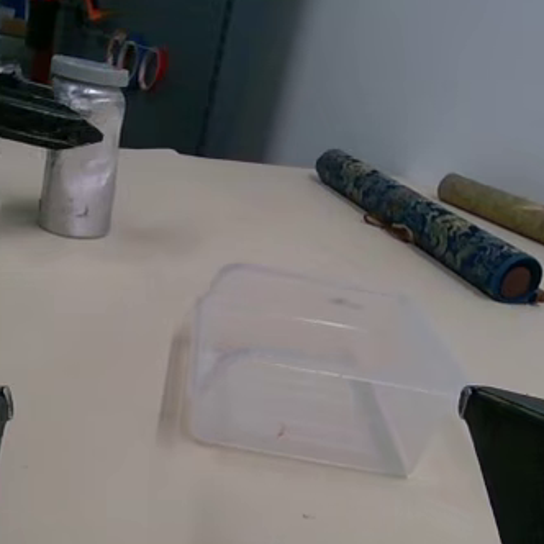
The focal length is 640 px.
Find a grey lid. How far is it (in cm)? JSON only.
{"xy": [77, 69], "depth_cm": 39.6}
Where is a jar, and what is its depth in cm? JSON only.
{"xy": [77, 172], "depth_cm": 42.9}
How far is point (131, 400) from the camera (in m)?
0.28
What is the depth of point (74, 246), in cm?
44.8
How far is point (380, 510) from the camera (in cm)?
24.6
